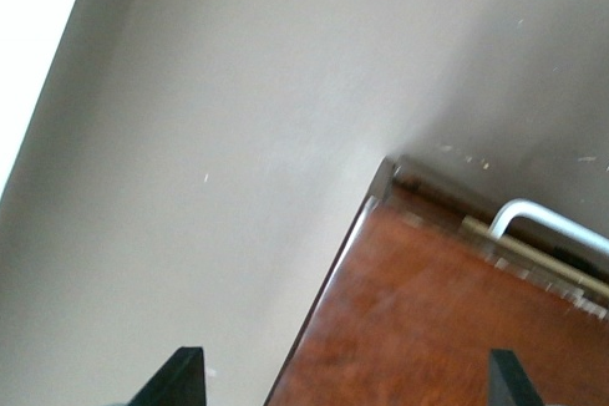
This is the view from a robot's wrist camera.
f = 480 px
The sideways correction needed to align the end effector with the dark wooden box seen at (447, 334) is 5 cm right.
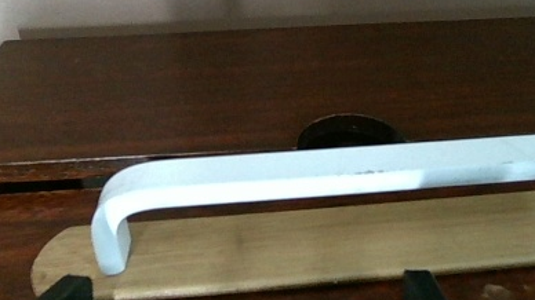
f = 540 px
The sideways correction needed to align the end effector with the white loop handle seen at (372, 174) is 4 cm right.
